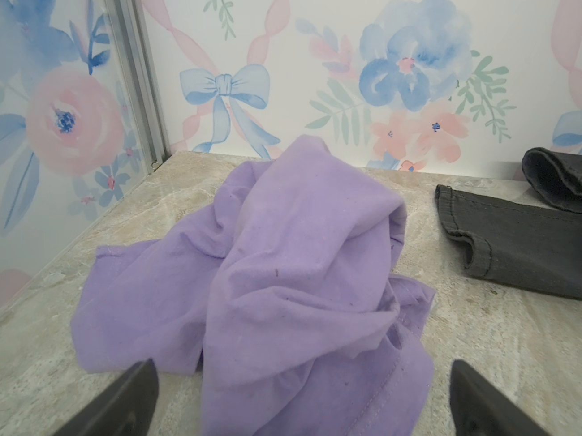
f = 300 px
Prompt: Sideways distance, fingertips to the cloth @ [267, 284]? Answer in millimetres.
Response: 16 millimetres to the left

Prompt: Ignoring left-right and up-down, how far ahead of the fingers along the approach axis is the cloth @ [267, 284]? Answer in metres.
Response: 0.065 metres

